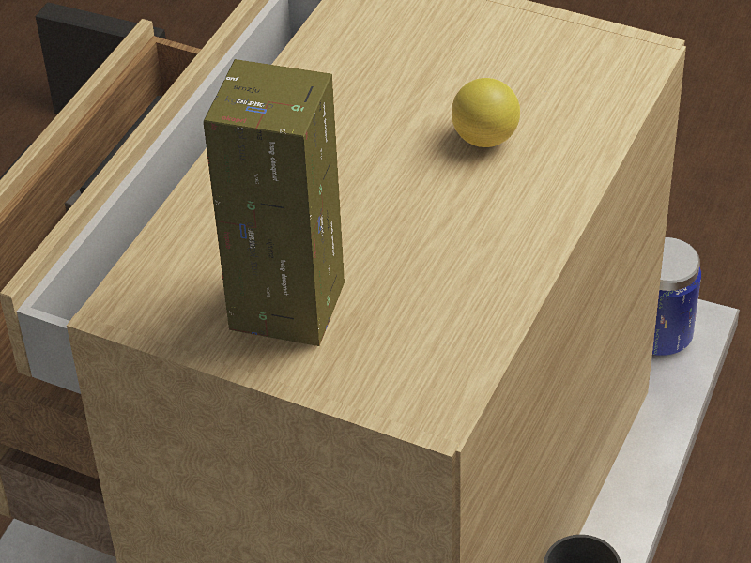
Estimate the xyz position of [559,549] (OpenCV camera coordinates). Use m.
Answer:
(0.168, 0.245, 1.744)

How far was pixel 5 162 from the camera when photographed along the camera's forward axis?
11.095ft

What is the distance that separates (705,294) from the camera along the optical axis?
3.106m

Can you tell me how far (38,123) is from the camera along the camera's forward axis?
3454 millimetres

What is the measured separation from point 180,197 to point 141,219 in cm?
11.1

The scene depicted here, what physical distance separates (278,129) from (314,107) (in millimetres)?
33

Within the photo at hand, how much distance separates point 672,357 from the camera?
2024mm

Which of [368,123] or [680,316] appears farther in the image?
[680,316]

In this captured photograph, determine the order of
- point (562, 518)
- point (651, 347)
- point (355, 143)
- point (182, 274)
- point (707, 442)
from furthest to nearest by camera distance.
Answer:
point (707, 442)
point (651, 347)
point (562, 518)
point (355, 143)
point (182, 274)

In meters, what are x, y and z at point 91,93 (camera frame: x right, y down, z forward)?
(-0.275, -0.182, 1.845)

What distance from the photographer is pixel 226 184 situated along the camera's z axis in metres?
1.330

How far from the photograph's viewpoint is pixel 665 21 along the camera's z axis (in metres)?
3.608

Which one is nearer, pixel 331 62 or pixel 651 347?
pixel 331 62

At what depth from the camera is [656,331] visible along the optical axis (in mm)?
1994

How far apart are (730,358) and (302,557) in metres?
1.605

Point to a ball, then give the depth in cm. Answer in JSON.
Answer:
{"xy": [485, 112], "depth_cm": 153.7}

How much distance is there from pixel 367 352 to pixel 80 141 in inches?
20.96

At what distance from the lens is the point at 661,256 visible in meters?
1.840
